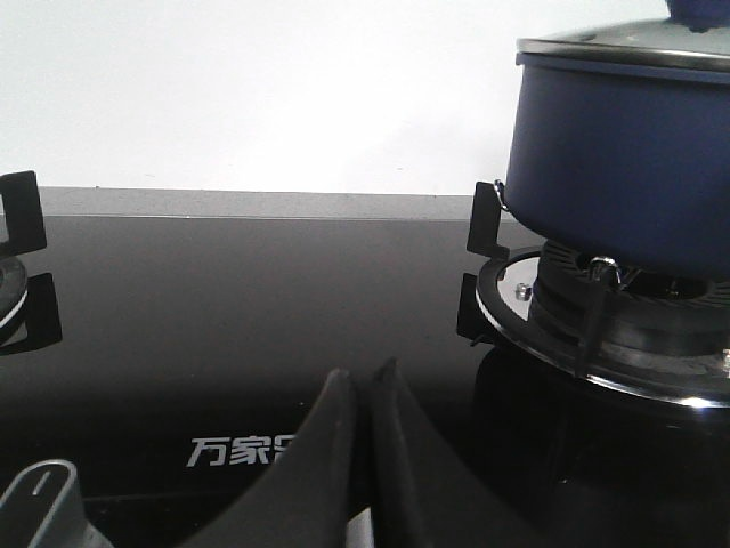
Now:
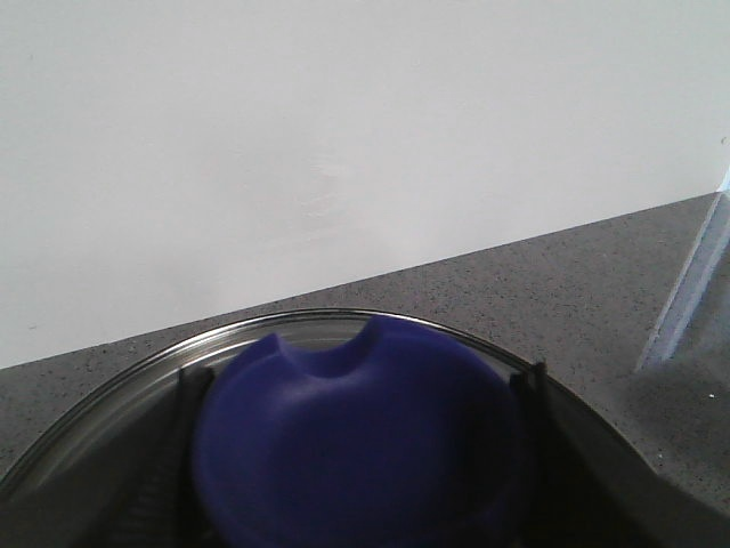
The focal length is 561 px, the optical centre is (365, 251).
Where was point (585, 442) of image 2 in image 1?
on the gripper
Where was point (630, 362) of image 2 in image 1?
out of view
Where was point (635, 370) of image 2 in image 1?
out of view
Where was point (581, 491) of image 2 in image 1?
on the gripper
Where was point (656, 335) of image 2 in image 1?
out of view
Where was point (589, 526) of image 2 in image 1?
on the gripper
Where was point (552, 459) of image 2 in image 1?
on the gripper
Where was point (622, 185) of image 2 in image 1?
out of view
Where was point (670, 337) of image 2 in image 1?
out of view
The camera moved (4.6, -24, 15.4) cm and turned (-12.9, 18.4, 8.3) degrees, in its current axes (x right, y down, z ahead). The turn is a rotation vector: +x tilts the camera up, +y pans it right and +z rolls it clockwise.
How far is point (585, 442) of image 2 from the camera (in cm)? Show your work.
In image 1: it moves with the camera, so can't triangulate
Depth by eye ≈ 8.2 cm
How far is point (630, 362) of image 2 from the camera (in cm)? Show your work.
In image 1: out of view, so can't triangulate
Depth by eye ≈ 39.8 cm
